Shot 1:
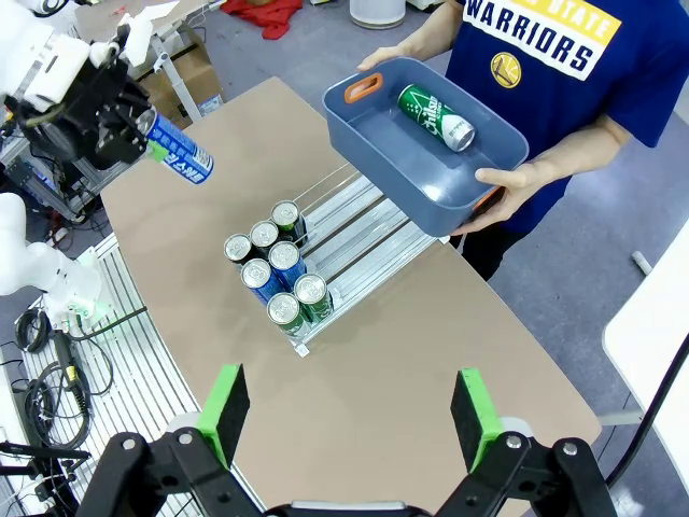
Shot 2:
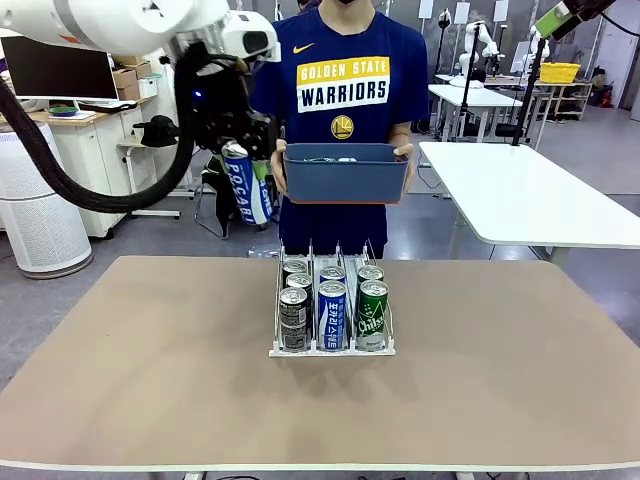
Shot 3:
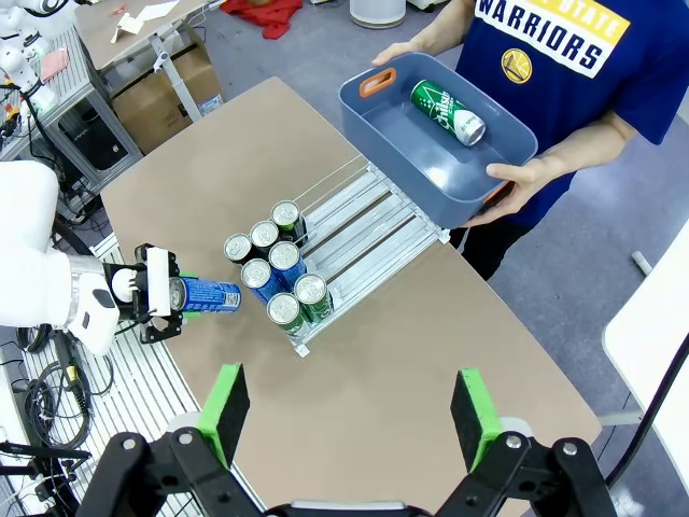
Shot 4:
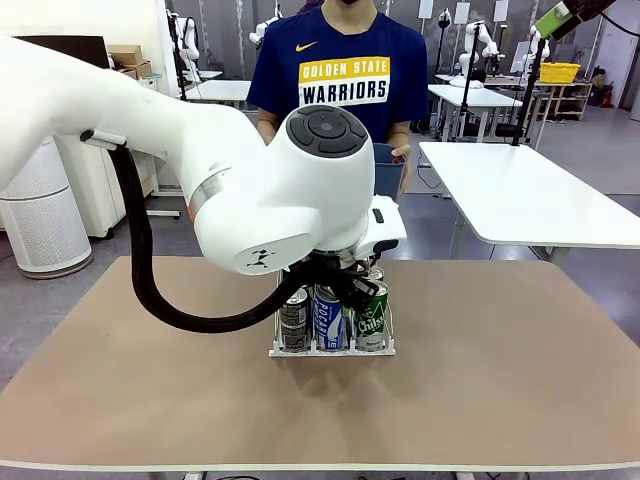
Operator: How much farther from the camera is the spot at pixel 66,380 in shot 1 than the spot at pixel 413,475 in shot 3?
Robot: 19.0 centimetres
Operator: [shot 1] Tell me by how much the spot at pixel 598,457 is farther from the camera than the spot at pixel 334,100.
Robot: 75.4 centimetres
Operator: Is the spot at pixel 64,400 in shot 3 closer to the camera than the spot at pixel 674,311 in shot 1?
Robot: no
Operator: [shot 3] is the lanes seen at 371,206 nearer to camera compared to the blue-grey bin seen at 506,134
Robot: no
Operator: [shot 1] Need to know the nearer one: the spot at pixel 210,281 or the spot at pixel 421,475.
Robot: the spot at pixel 421,475
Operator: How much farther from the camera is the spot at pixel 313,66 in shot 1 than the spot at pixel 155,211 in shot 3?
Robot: 134.2 centimetres
